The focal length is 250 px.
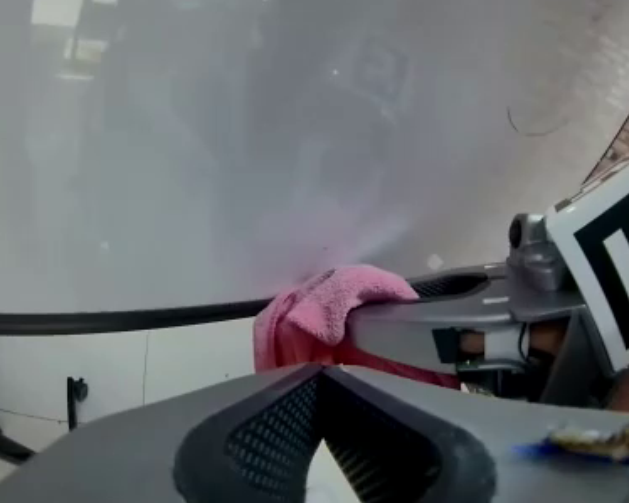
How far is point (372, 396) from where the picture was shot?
7.9cm

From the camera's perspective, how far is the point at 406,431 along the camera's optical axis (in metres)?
0.06

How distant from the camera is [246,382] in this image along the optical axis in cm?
9.1

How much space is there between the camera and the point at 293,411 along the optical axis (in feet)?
0.29

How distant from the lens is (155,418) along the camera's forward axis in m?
0.06

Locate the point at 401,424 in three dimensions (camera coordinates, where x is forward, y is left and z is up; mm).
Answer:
(62, -23, -50)

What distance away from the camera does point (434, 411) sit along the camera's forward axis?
6.2cm

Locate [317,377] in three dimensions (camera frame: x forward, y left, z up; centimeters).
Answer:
(10.1, 0.0, -5.3)

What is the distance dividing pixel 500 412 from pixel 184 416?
0.09 meters

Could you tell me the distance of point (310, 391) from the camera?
0.325ft

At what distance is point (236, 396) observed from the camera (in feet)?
0.26

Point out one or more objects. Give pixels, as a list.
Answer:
- cloth (318, 312)
